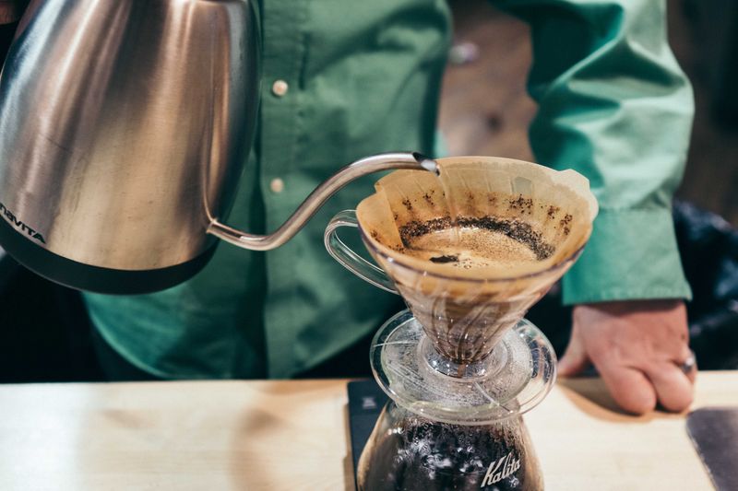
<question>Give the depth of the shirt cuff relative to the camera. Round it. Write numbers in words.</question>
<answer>eighty-three centimetres</answer>
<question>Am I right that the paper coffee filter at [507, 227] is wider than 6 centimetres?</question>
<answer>yes</answer>
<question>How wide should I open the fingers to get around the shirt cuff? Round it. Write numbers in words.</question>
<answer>nine centimetres</answer>
